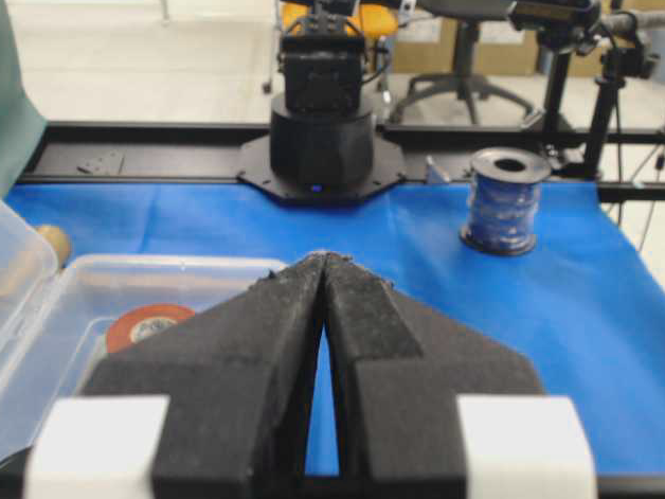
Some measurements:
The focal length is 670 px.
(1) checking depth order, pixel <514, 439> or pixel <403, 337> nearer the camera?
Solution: Pixel <514, 439> is in front.
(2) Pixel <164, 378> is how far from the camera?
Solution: About 9.0 cm.
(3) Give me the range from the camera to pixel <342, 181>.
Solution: 67.3 cm, roughly.
